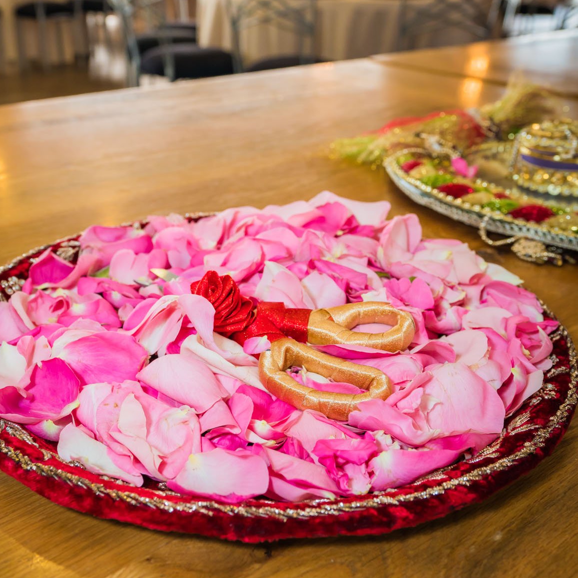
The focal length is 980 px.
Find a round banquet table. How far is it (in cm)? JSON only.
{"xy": [332, 24], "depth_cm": 494.6}
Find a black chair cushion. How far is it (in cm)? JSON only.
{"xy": [188, 62], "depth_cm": 450.6}
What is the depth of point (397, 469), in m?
1.172
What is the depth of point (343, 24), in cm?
490.5
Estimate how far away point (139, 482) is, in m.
1.171
